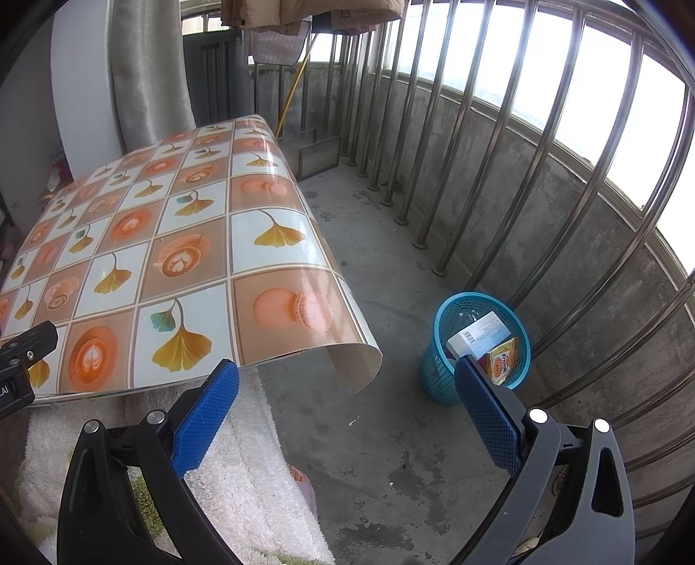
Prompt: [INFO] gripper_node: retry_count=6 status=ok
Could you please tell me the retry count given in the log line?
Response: The retry count is 6.

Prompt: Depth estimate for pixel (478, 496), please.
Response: 18.2 inches

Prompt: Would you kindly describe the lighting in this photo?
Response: Bright daylight comes in through the windows, which look washed out, while the floor and walls are dimmer.

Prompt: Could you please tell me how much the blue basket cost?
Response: The photo can't show its price.

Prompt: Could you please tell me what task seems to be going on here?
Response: The gripper, held open near a table and a bin, seems to be getting ready to pick something up or tidy, though the exact task isn't clear.

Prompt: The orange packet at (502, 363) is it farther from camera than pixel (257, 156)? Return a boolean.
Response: True

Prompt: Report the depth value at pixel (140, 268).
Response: 8.6 inches

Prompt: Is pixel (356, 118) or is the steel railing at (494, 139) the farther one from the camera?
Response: Pixel (356, 118)

